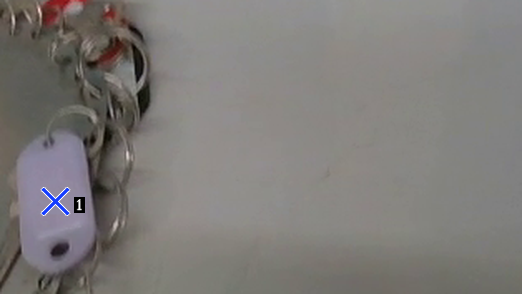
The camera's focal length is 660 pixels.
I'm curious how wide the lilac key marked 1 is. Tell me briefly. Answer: Something like 0.9 inches.
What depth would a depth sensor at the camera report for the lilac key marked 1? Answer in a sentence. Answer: The camera is 7.4 inches from the lilac key marked 1.
